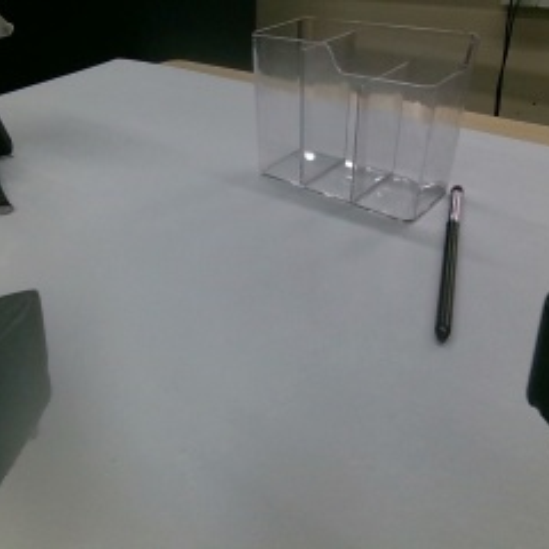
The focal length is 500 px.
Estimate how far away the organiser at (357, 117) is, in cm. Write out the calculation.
Physical size ~ 13.1 cm
Opposite edges: (257, 106), (459, 129)
Apparent size = sqrt((459 - 257)**2 + (129 - 106)**2) = 203 px
Depth = focal length * physical size / apparent size = 500 * 13.1 / 203 = 32.3 cm
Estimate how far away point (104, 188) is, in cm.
37.9
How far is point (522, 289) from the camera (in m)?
0.26
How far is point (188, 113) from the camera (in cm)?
49.8
